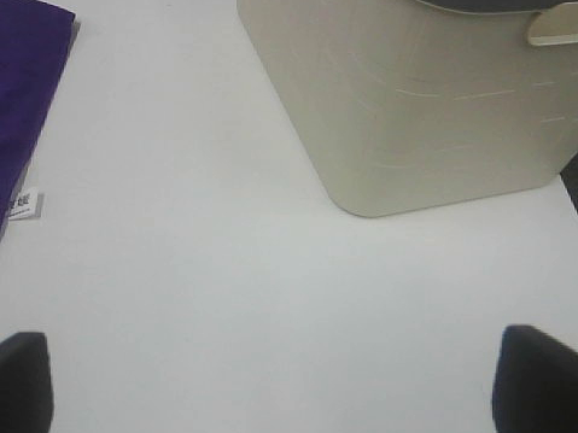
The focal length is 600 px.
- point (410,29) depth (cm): 33
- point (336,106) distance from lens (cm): 42
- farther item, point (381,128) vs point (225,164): point (225,164)
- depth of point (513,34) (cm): 34
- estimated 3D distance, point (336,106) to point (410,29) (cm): 10
